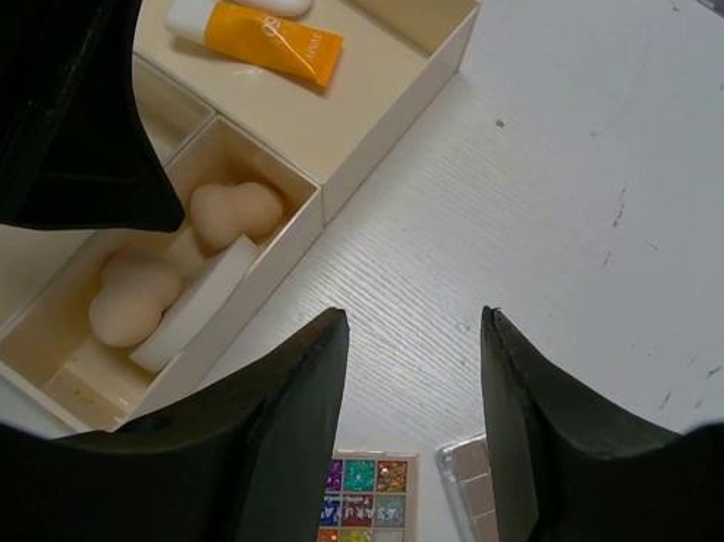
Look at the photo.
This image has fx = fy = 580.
Query: From the camera's view, the space between the brown-pan palette @ <466, 465> and the orange tube lies on which side of the brown-pan palette @ <466, 465>, left or right? Return JSON.
Result: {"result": "left"}
Query: Someone meant to say 'the right one' of the brown-pan palette @ <466, 465> and the orange tube, as the camera sees them, but said 'the left one' by mistake. Which did they intend, the orange tube or the brown-pan palette @ <466, 465>? Return JSON.
Result: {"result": "the brown-pan palette"}
Query: When a scanner sweeps this picture from top to bottom, does it reach the orange tube later than the multicoloured palette @ <358, 509>? Return JSON.
Result: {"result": "no"}
